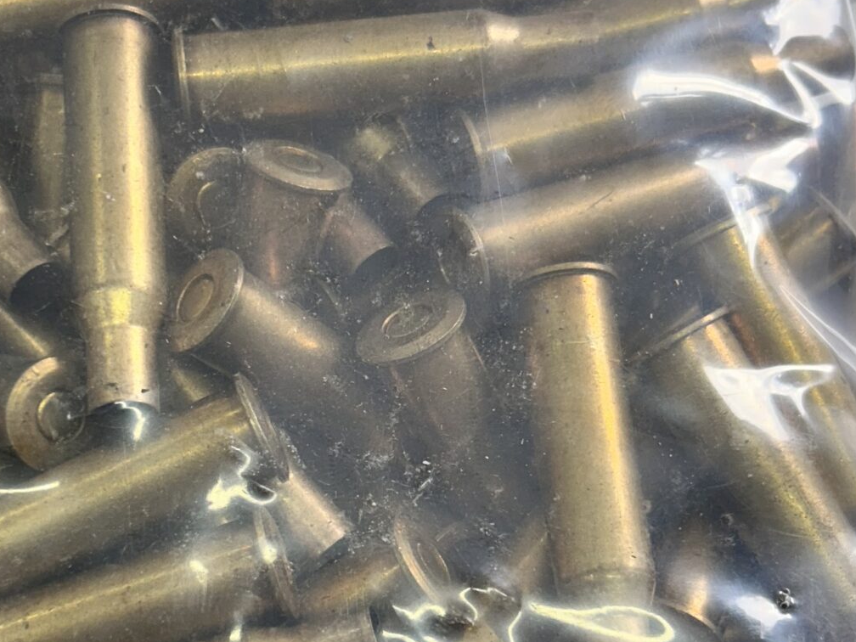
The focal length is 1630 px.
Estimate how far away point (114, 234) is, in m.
0.199
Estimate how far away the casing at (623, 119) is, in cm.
22.1
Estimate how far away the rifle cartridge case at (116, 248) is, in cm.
20.6
